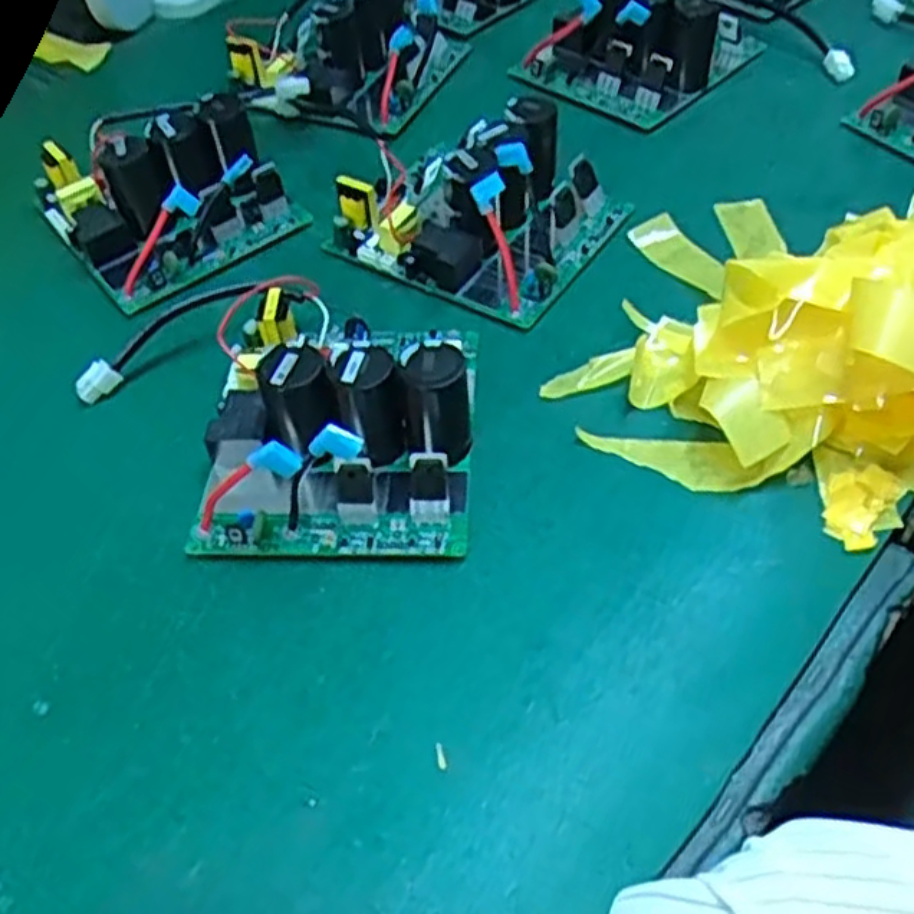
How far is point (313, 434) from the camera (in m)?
0.40
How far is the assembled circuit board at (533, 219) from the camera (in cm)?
52.2
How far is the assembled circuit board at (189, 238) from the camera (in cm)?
54.4
